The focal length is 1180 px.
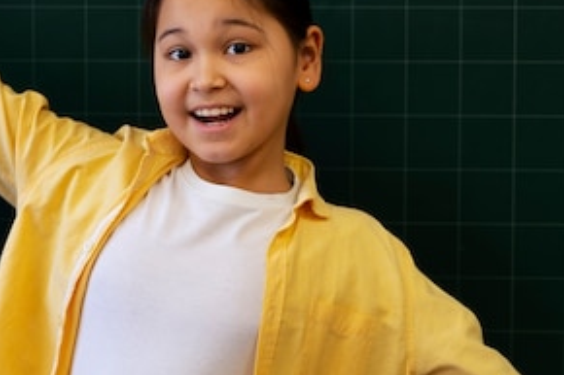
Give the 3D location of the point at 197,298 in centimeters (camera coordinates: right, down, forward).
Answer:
(-10, 13, 141)

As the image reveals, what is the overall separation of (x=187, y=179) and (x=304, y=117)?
0.94ft

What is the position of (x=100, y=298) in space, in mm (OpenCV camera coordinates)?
(-223, 136, 1436)

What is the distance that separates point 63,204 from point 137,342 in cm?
21

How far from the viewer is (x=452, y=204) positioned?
5.67ft

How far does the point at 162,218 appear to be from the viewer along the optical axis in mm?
1455

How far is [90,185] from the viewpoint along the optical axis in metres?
1.50

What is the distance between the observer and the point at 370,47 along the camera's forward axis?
67.6 inches

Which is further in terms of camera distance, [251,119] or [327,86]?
[327,86]

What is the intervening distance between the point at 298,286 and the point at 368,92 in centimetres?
41

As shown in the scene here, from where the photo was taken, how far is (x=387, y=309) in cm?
147

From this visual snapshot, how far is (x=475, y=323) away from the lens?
4.94 feet

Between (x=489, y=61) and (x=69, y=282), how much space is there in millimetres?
690

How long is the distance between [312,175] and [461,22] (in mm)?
366

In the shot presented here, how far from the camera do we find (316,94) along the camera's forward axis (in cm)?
172

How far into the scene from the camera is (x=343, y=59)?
5.64 ft

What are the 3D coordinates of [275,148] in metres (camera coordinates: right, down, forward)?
(-0.01, -0.05, 1.50)

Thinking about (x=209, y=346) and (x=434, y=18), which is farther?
(x=434, y=18)

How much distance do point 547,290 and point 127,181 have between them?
0.66m

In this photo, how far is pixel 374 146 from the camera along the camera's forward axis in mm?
1725
